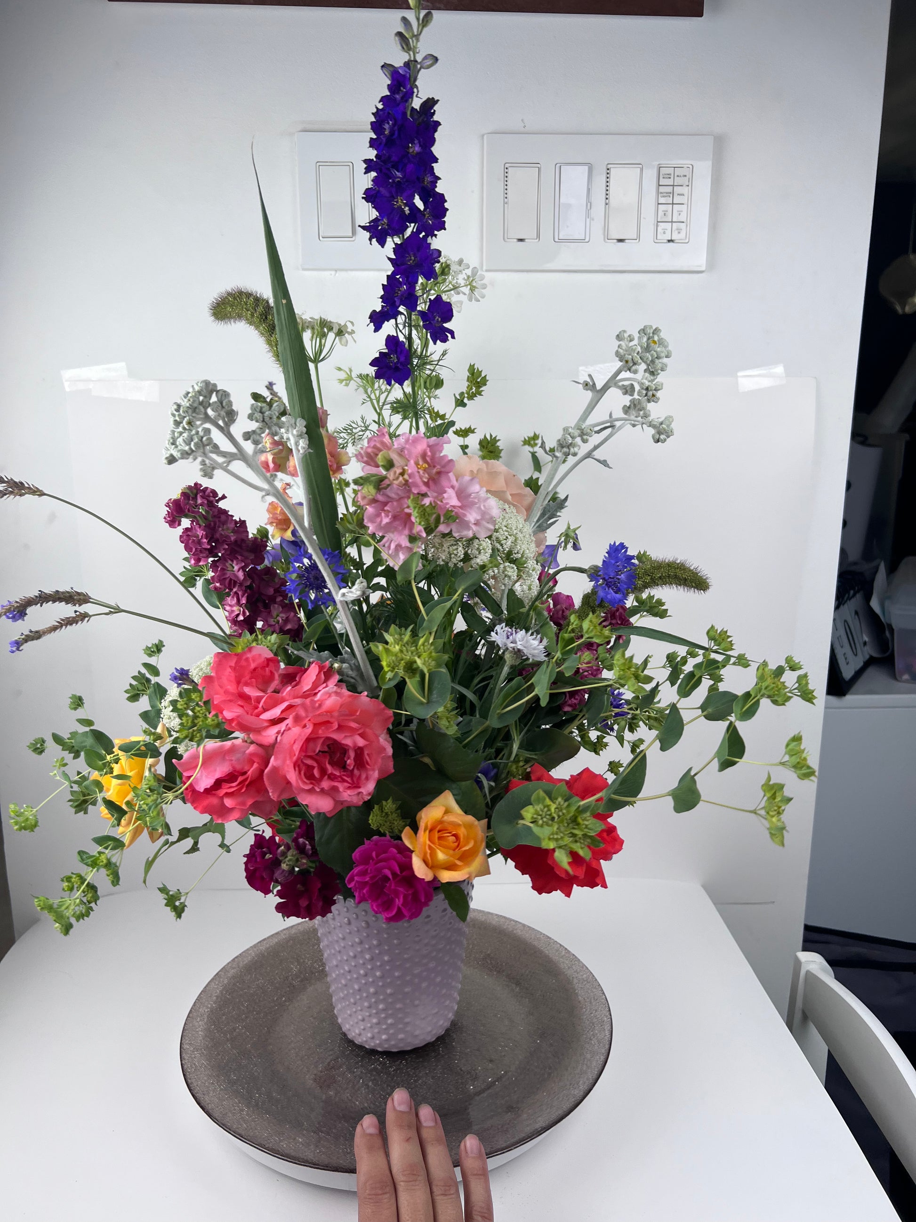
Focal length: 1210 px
The length of the dark metallic charger plate at [335, 1079] is about 34cm.
The length of the light switch plate at [596, 202] is about 21cm.
The length of the yellow rose at [126, 791] is about 7cm.
Taking depth into account, the yellow rose at [126, 791] and the light switch plate at [596, 202] are 70cm apart.
